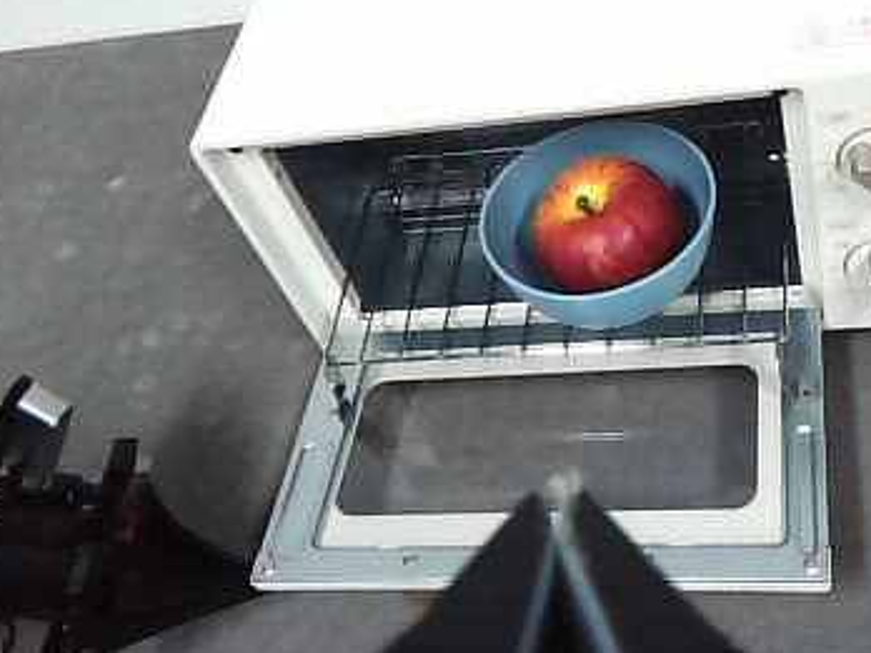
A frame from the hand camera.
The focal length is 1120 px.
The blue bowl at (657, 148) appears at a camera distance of 55 cm.
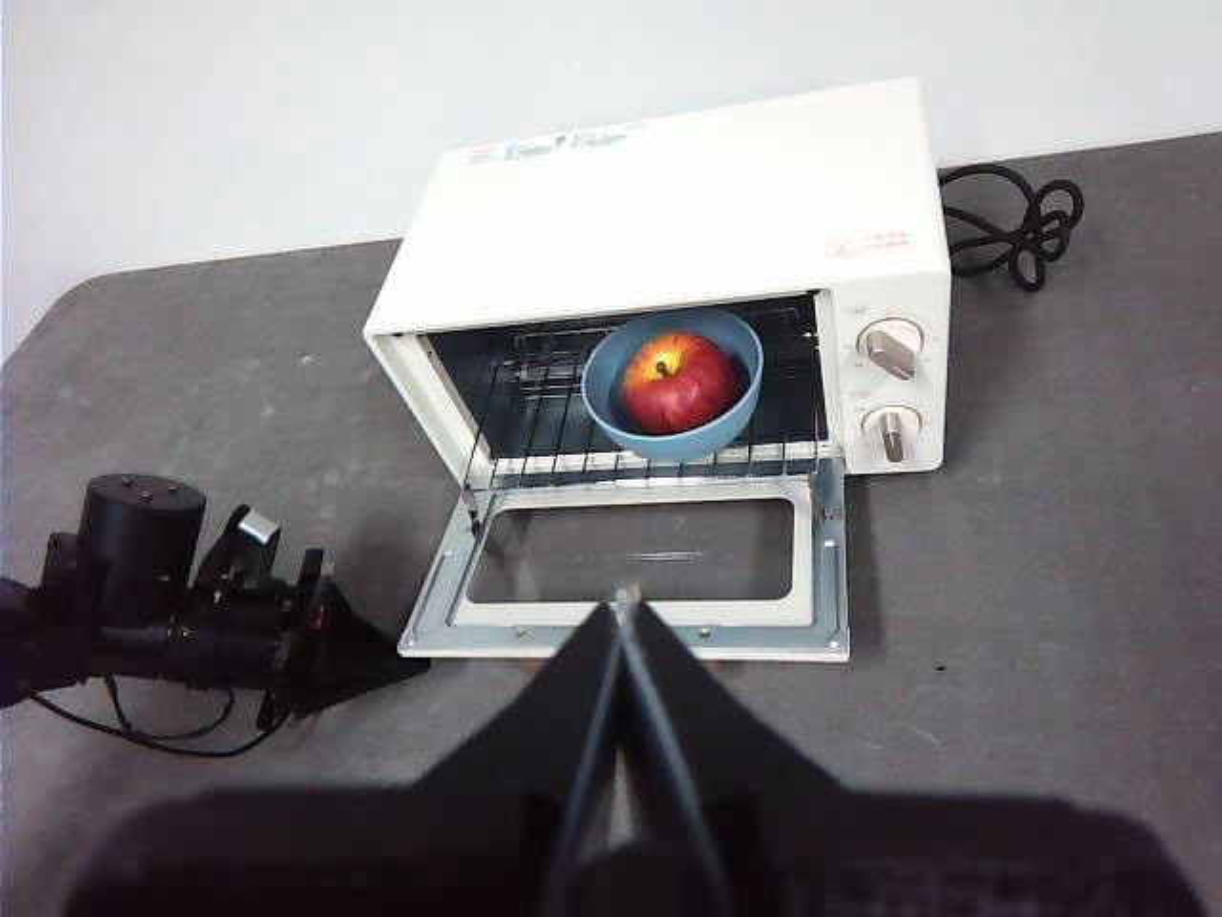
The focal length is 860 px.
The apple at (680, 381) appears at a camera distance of 53 cm.
